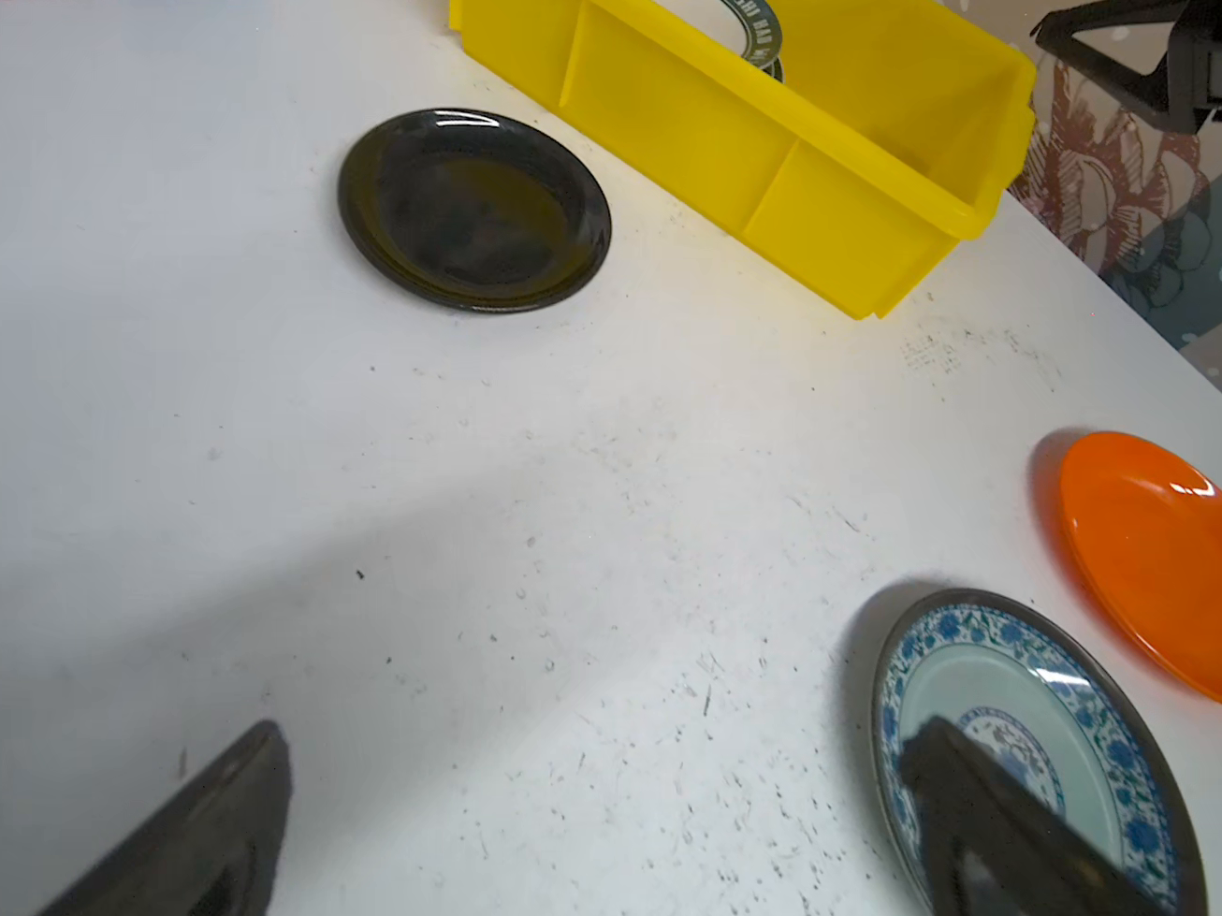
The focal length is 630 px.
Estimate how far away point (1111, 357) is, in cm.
46.6
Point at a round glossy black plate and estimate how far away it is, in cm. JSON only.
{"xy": [472, 209], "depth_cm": 36.6}
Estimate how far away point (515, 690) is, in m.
0.242
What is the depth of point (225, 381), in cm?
27.7
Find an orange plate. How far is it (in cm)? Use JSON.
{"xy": [1190, 583], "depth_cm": 36.2}
